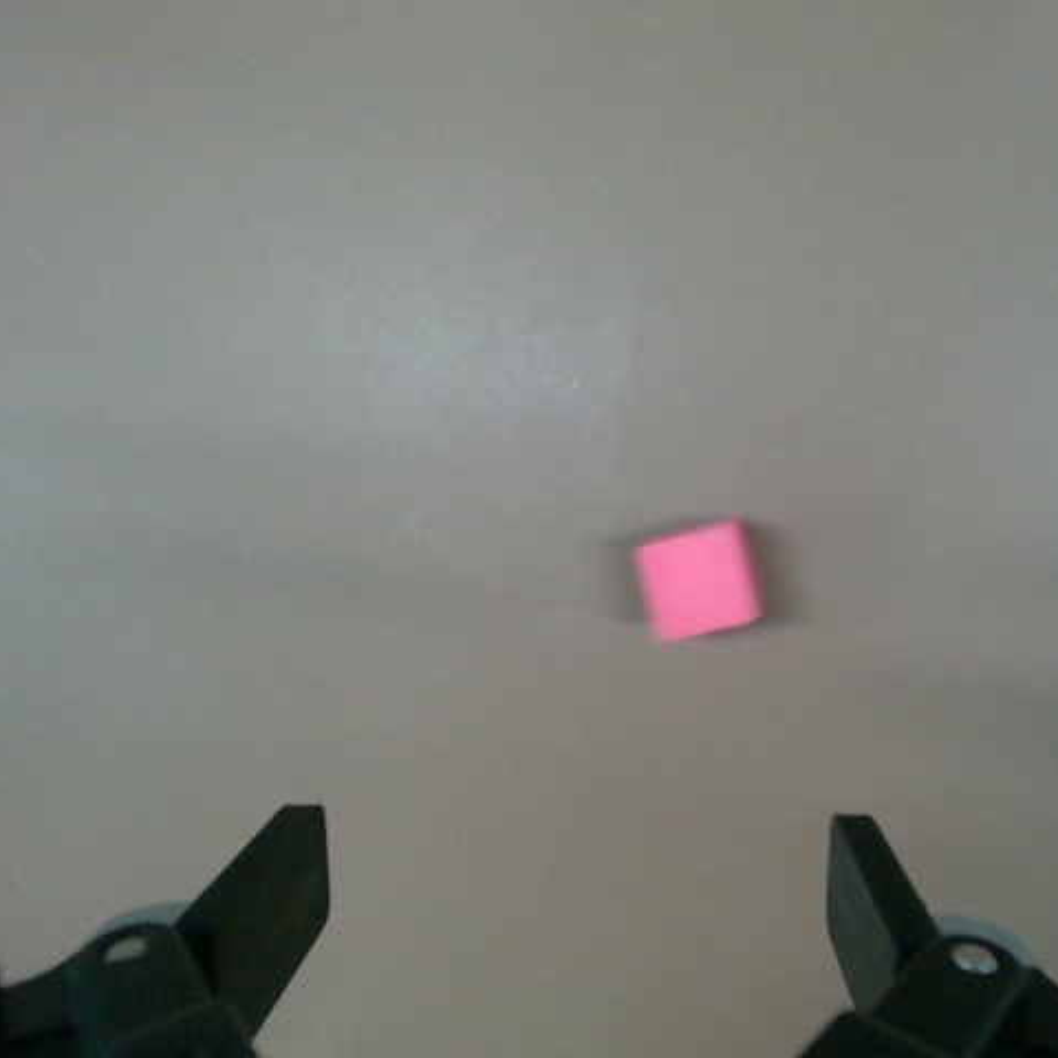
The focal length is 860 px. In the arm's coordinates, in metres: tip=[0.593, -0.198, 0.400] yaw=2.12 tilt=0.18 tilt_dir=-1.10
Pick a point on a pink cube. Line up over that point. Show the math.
Pink cube: pixel (697, 580)
Spot straight below the gripper: (723, 599)
Offset right in the picture ≈ -0.015 m
Offset up in the picture ≈ 0.012 m
Picture right, in the arm's axes = (cos(yaw), sin(yaw)) = (cos(2.12), sin(2.12)) = (-0.522, 0.853)
Picture up, in the arm's axes = (-sin(yaw), cos(yaw)) = (-0.853, -0.522)
Move = offset right · picture right + offset up · picture up = -0.015 · (-0.522, 0.853) + 0.012 · (-0.853, -0.522) = (-0.002, -0.019) m
New position = tip + move = (0.593, -0.198) + (-0.002, -0.019) = (0.591, -0.217) m
Length of the move = √((-0.002)² + (-0.019)²) = 0.019 m
Lined up to begin with (within 0.02 m)? 0.019 < 0.02, so yes
